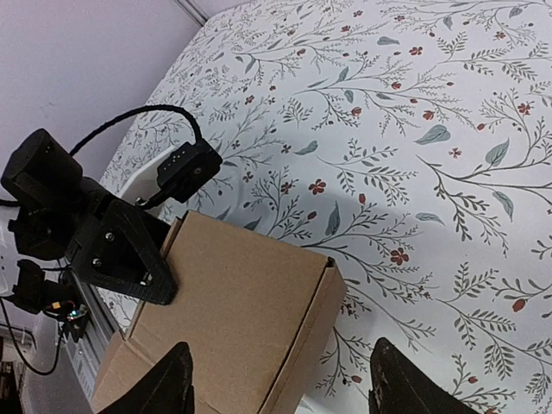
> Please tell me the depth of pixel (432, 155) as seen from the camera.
9.0 inches
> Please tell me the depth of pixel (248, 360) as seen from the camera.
5.3 inches
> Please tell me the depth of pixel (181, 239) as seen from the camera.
7.2 inches
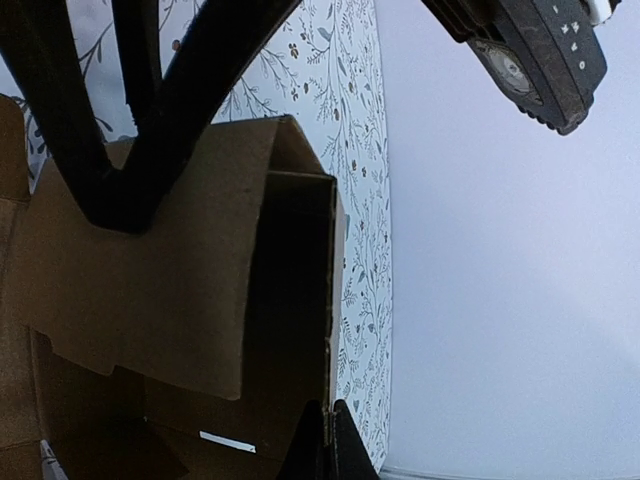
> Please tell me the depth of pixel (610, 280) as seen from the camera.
17.4 inches
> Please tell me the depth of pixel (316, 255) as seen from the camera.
4.9 inches
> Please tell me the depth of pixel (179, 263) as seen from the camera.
2.6 inches
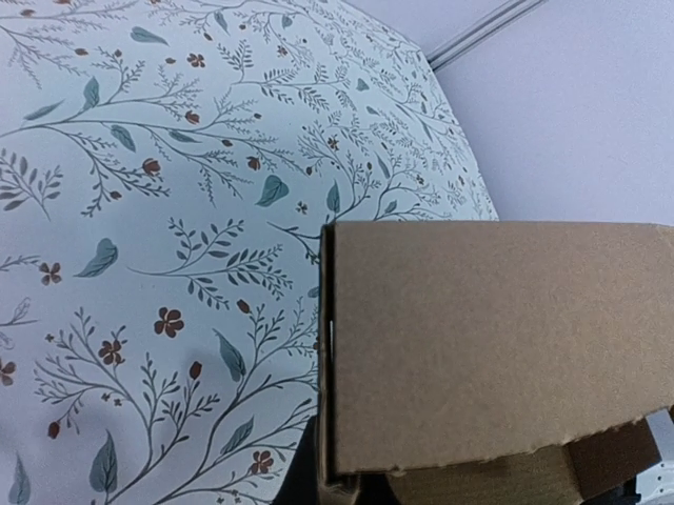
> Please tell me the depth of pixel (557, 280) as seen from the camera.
2.6 inches
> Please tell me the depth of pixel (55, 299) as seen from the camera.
5.4 inches
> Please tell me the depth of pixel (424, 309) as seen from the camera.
2.5 inches
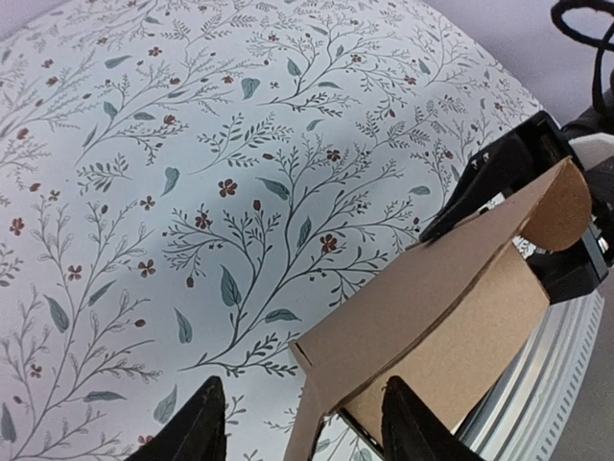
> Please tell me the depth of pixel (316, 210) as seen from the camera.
11.0 inches
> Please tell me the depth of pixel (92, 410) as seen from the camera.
7.0 inches
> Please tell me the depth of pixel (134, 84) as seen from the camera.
11.4 inches
